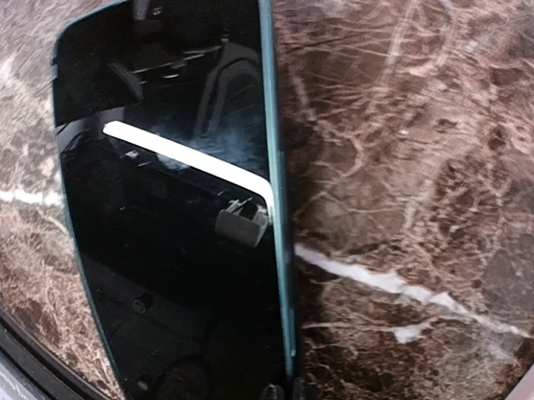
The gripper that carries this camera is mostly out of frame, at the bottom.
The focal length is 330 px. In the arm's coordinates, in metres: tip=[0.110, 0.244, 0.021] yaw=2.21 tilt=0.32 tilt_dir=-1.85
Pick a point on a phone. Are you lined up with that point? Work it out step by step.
Phone: at (166, 100)
Going straight down, the gripper lands at: (289, 394)
Offset right in the image: about -0.029 m
Offset up in the image: about 0.087 m
Image right, in the arm's axes = (cos(yaw), sin(yaw)) = (cos(2.21), sin(2.21)) = (-0.597, 0.803)
Image up, in the arm's axes = (-sin(yaw), cos(yaw)) = (-0.803, -0.597)
Move = offset right * image right + offset up * image up = -0.029 * (-0.597, 0.803) + 0.087 * (-0.803, -0.597) = (-0.053, -0.075) m
Target = tip + move = (0.110, 0.244) + (-0.053, -0.075) = (0.057, 0.169) m
Distance to move = sqrt((-0.053)^2 + (-0.075)^2) = 0.092 m
Lined up (within 0.02 m)? 0.092 >= 0.02, so no
